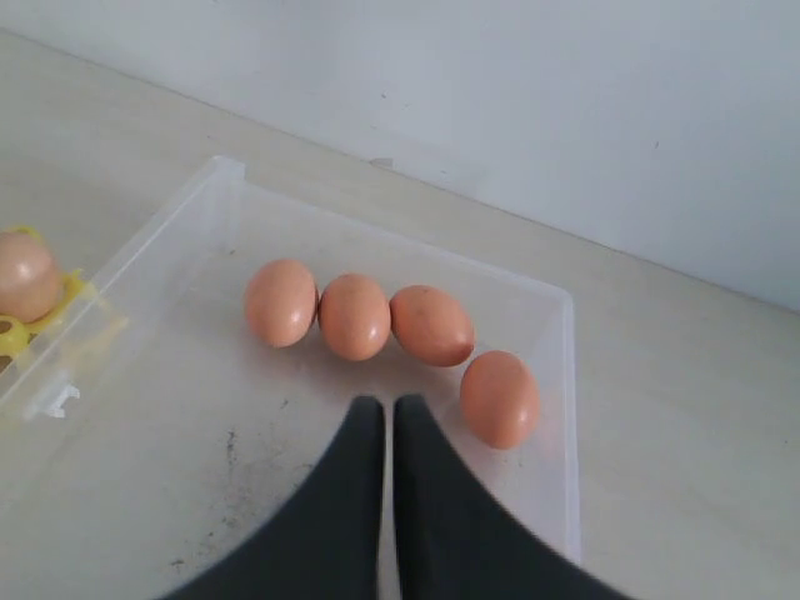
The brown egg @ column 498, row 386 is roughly 5 cm across.
